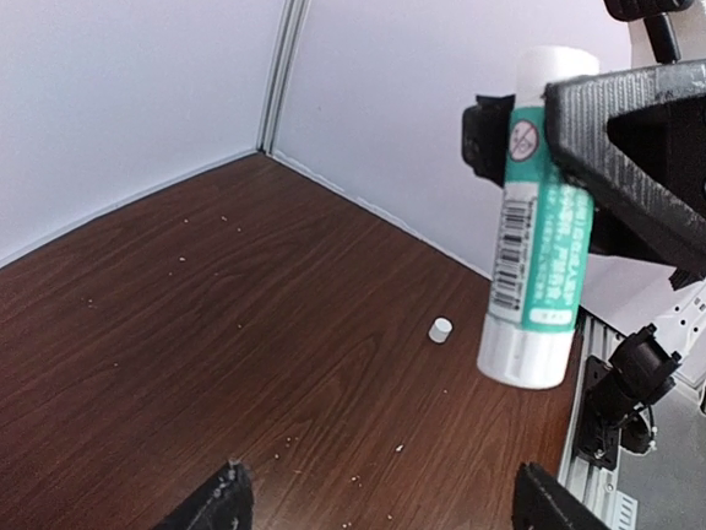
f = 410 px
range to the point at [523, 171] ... 8.4cm
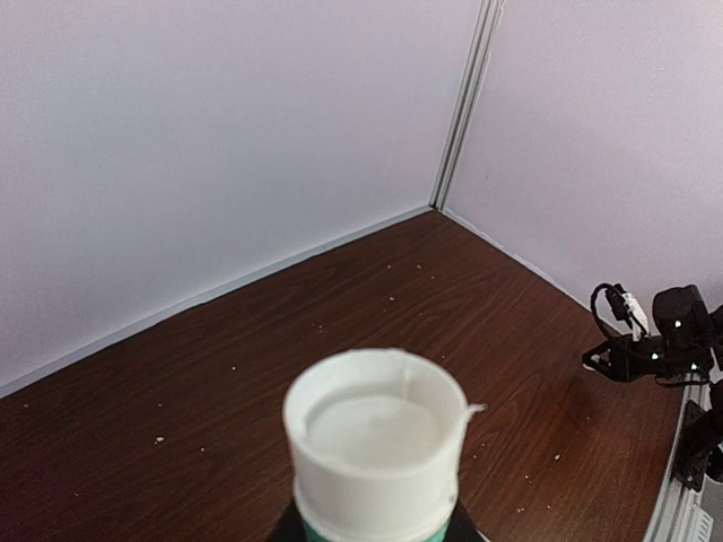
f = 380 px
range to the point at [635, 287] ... 65.6cm
